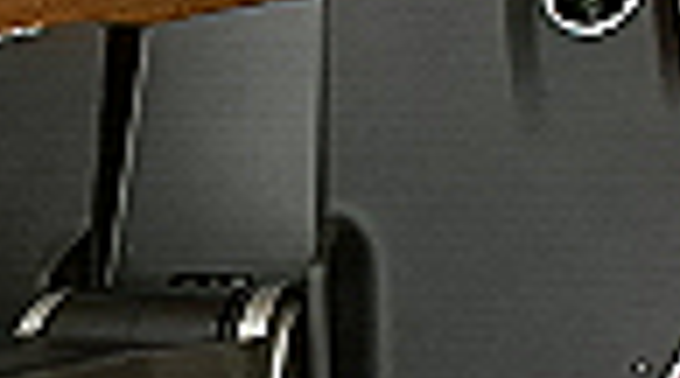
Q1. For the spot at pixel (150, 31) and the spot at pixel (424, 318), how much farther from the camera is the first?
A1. Along the optical axis, the spot at pixel (150, 31) is offset behind the spot at pixel (424, 318) by 16.2 centimeters.

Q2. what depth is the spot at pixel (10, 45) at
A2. Relative to the camera, the spot at pixel (10, 45) sits at a depth of 55.4 centimeters.

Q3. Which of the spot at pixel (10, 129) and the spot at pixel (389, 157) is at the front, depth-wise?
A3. Of the two, the spot at pixel (10, 129) and the spot at pixel (389, 157), the one nearest the camera is the spot at pixel (389, 157).

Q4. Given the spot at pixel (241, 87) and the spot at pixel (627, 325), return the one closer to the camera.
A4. For the spot at pixel (241, 87) versus the spot at pixel (627, 325), closer to the camera is the spot at pixel (627, 325).

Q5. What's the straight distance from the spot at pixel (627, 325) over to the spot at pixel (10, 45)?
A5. In the real scene, the spot at pixel (627, 325) and the spot at pixel (10, 45) are separated by 53.7 centimeters, point to point.

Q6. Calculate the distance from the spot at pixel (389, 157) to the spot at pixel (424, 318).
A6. From the spot at pixel (389, 157) to the spot at pixel (424, 318) it is 11.0 centimeters.

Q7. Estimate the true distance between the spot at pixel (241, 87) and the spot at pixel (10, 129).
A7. The Euclidean distance from the spot at pixel (241, 87) to the spot at pixel (10, 129) measures 20.9 centimeters.

